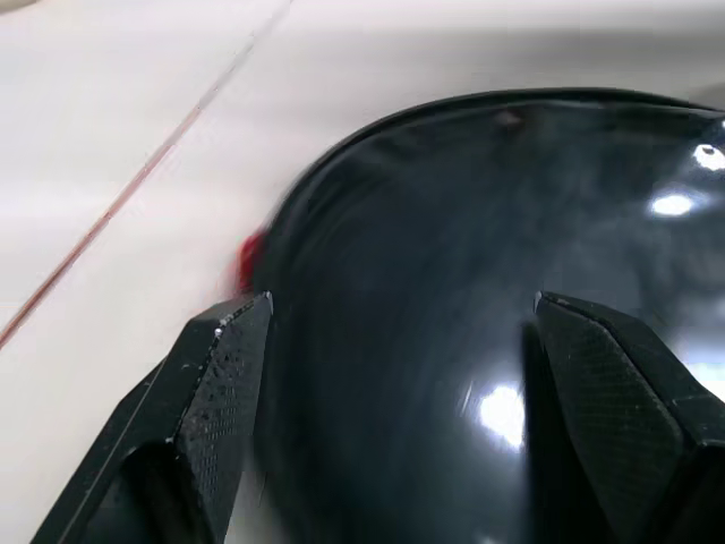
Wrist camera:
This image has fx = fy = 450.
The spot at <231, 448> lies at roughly 7.3 cm from the camera.
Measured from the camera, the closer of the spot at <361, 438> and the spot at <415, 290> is the spot at <361, 438>.
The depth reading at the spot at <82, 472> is 5.5 cm.
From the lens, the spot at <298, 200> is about 13.7 cm away.
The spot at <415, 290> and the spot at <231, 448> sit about 6.1 cm from each other.
